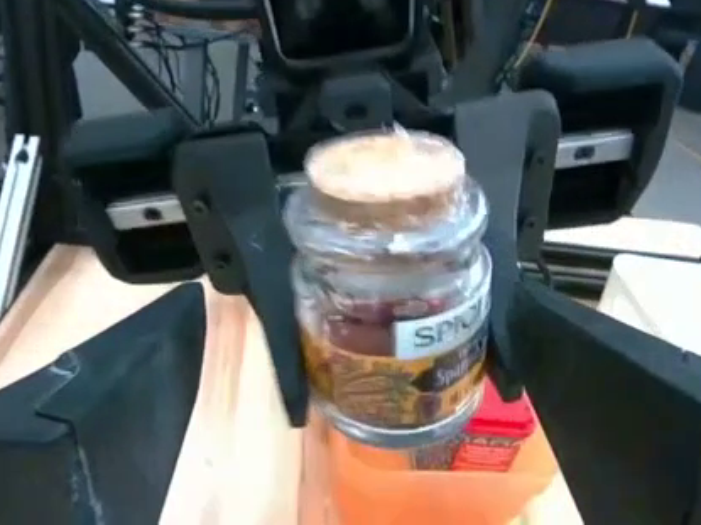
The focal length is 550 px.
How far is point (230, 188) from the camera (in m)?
0.154
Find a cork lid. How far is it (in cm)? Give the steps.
Pixel: (385, 178)
Opposite edges: (313, 189), (464, 172)
Size in pixels = sqrt((464 - 313)^2 + (189 - 172)^2) = 152 px
Real size: about 2.8 cm
Distance = focal length * real size / size in pixels = 550 * 2.8 / 152 = 10.1 cm
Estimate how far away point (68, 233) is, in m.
0.504
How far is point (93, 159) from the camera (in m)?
0.165
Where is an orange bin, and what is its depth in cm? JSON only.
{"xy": [385, 493], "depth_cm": 29.5}
